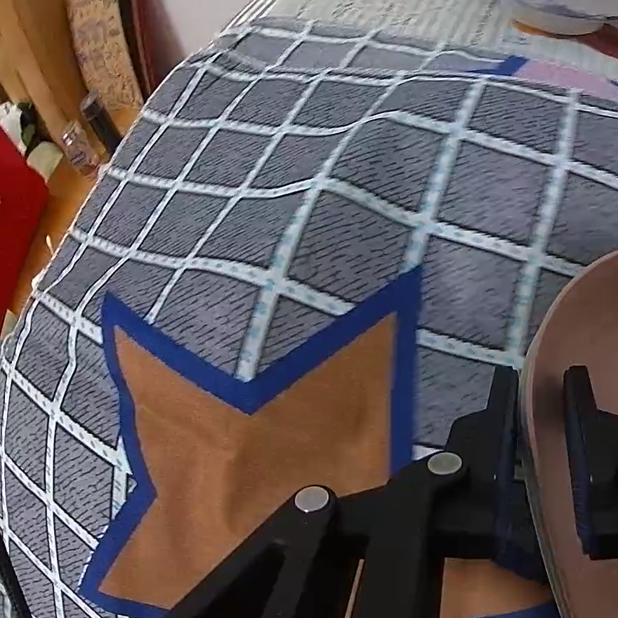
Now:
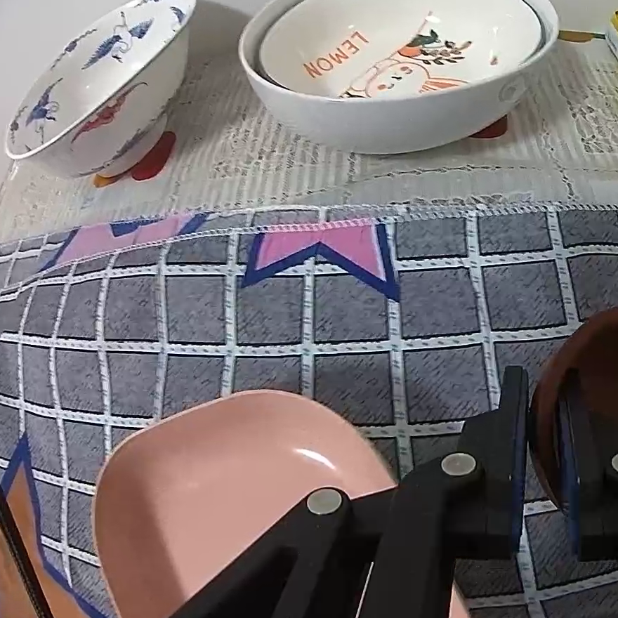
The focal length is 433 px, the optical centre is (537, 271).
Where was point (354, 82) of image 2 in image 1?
out of view
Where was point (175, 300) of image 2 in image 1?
out of view
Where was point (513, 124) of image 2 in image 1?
out of view
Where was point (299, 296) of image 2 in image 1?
out of view
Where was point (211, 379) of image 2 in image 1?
out of view
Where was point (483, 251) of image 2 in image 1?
out of view
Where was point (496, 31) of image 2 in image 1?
out of view
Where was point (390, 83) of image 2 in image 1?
out of view
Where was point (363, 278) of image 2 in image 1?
out of view
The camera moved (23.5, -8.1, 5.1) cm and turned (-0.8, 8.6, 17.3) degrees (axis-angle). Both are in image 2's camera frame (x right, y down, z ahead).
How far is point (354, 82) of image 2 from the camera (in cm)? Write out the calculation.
Match in image 1: out of view, so can't triangulate
Depth by eye ≈ 25.2 cm
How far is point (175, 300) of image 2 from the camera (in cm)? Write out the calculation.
Match in image 1: out of view, so can't triangulate
Depth by eye ≈ 15.8 cm
